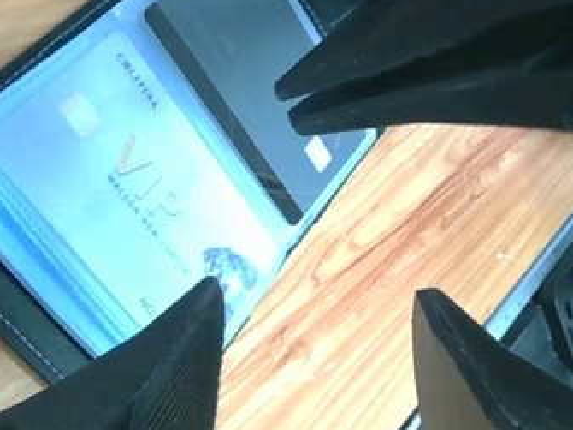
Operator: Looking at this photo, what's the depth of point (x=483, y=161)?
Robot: 35.1cm
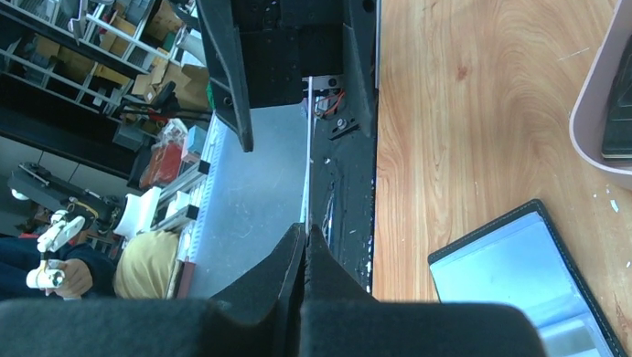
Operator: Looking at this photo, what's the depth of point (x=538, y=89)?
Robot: 32.2cm
